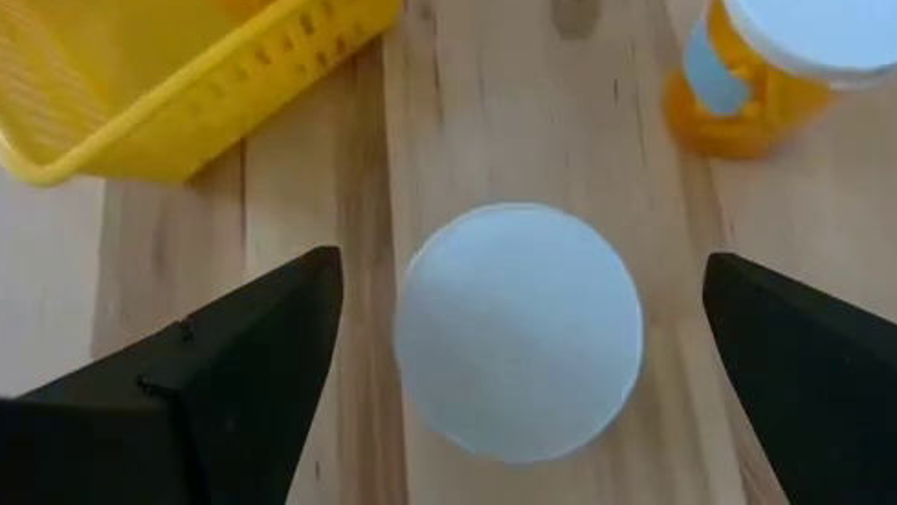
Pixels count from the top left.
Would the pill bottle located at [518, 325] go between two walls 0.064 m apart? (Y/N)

Y

